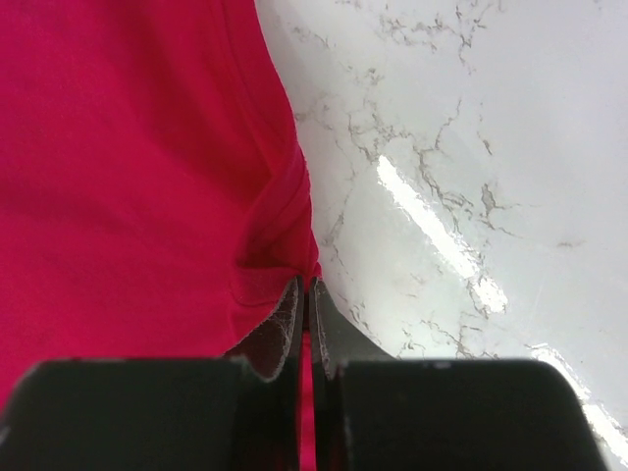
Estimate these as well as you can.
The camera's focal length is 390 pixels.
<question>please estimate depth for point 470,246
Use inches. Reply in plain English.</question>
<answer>By my estimate, point 470,246 is 6.5 inches from the camera.</answer>
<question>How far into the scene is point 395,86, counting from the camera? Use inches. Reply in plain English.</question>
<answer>Point 395,86 sits 6.0 inches from the camera.</answer>
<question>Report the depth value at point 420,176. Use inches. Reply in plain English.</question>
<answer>Point 420,176 sits 6.3 inches from the camera.</answer>
